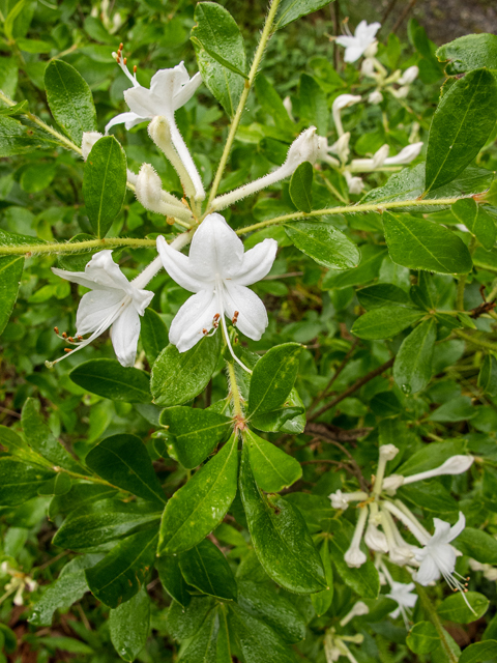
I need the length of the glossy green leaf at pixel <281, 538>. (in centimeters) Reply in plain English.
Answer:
I make the glossy green leaf at pixel <281, 538> about 4.6 centimetres.
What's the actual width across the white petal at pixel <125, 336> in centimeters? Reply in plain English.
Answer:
About 0.9 centimetres, judging by the image.
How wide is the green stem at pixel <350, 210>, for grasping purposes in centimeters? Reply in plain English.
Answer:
Just about 0.2 centimetres.
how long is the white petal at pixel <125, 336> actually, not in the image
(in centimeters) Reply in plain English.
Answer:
2.0 centimetres, roughly.
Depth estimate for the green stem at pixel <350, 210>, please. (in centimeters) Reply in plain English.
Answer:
Depth: 19.9 centimetres.
